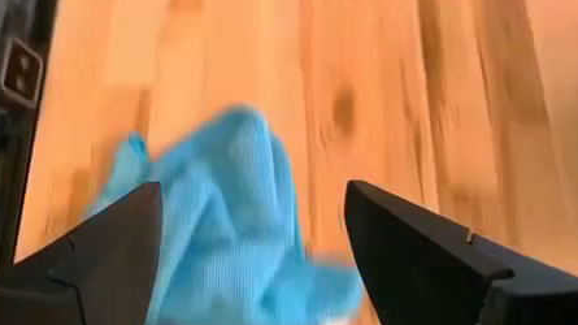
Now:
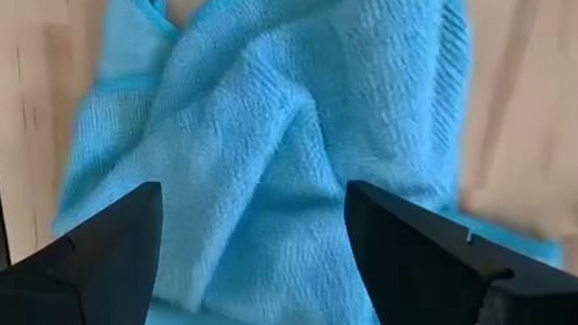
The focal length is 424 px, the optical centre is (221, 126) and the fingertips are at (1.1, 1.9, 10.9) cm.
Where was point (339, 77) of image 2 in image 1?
[232, 178]
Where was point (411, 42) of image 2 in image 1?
[260, 162]
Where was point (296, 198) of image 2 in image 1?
[214, 240]
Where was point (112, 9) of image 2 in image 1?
[120, 155]
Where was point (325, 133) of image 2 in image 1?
[227, 205]
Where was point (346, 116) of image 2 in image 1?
[237, 196]
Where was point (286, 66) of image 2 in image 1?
[205, 175]
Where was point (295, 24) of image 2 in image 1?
[209, 157]
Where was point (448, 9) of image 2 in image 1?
[276, 152]
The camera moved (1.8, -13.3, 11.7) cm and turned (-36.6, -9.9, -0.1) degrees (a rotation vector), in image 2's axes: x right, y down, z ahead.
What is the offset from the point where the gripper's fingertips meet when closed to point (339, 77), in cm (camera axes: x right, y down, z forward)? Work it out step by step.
Same point in image 1: (232, 178)
Lens distortion: small
Without the rotation = (232, 178) rotated by (36.6, 9.9, 0.1) degrees = (316, -118)
Parallax in y = -118 - 77 = -195 px
Pixels from centre = -118 - 126 = -244 px
Depth = (focal length × move down - pixels from centre × move ahead) / parallax = (424 × (-13.3) - (-244) × 11.7) / (-195) = (-5639.2 - (-2854.8)) / (-195) = -2784.4 / (-195) = 14.3 cm
Right of the camera = (x - centre x) × depth / focal length = (339 - 221) × 14.3 / 424 = 4.0 cm
Down from the camera = (y - centre y) × depth / focal length = (77 - 126) × 14.3 / 424 = -1.7 cm
Offset = (right, down, depth) - fingertips = (4.0, -1.7, 14.3) - (1.1, 1.9, 10.9) = (2.9, -3.6, 3.4) cm
Between the fingers? no
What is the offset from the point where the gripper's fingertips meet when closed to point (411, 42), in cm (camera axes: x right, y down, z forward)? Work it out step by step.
Same point in image 1: (260, 162)
Lens distortion: small
Without the rotation = (260, 162) rotated by (36.6, 9.9, 0.1) degrees = (353, -141)
Parallax in y = -141 - 42 = -183 px
Pixels from centre = -141 - 126 = -267 px
Depth = (focal length × move down - pixels from centre × move ahead) / parallax = (424 × (-13.3) - (-267) × 11.7) / (-183) = (-5639.2 - (-3123.9)) / (-183) = -2515.3 / (-183) = 13.7 cm
Right of the camera = (x - centre x) × depth / focal length = (411 - 221) × 13.7 / 424 = 6.1 cm
Down from the camera = (y - centre y) × depth / focal length = (42 - 126) × 13.7 / 424 = -2.7 cm
Offset = (right, down, depth) - fingertips = (6.1, -2.7, 13.7) - (1.1, 1.9, 10.9) = (5.0, -4.6, 2.8) cm
Between the fingers? no
